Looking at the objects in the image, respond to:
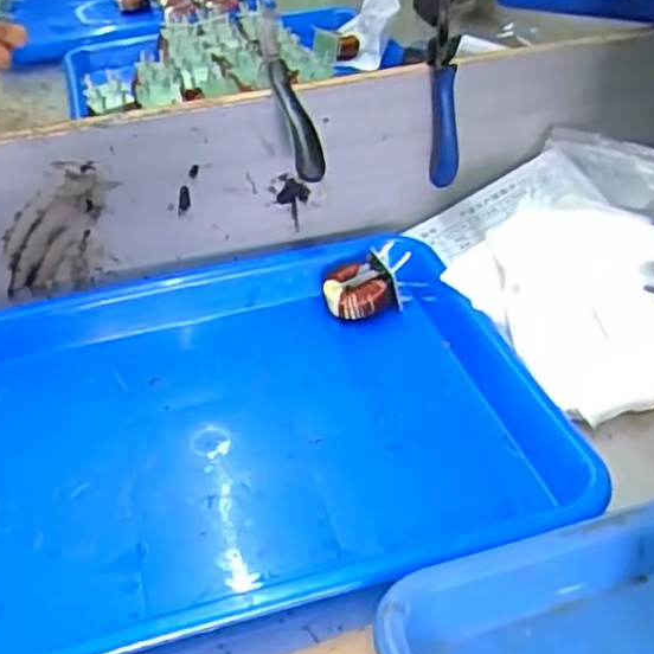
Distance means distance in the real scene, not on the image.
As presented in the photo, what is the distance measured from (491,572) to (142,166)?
1.009 ft

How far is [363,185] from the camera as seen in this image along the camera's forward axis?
54.1 cm

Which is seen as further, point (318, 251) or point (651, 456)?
point (318, 251)

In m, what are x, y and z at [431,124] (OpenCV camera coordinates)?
(0.068, -0.130, 0.527)

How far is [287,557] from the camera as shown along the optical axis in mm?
371

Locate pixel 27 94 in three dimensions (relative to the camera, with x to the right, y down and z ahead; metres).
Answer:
(-0.325, -0.253, 0.874)

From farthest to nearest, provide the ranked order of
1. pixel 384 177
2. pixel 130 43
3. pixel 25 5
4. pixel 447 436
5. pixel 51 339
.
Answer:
pixel 25 5 > pixel 130 43 > pixel 384 177 > pixel 51 339 > pixel 447 436

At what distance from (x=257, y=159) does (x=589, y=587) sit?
30.5 centimetres

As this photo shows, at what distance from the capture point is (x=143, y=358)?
0.488 m

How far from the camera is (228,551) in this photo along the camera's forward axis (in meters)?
0.373

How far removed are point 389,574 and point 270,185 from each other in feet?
0.895

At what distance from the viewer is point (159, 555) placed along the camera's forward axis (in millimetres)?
374

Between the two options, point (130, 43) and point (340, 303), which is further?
point (130, 43)

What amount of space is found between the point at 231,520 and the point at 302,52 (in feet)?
1.756

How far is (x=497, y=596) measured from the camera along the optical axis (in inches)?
12.93

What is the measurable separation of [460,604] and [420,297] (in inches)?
9.03

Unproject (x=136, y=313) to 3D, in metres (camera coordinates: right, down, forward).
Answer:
(-0.118, -0.008, 0.505)

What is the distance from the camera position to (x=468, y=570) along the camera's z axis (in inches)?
12.81

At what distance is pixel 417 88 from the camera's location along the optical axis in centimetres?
51.4

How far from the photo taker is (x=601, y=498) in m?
0.359

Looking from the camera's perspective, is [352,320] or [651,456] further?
[352,320]

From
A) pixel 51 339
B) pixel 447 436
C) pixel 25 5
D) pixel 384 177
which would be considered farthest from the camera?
pixel 25 5

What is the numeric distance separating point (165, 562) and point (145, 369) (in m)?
0.139
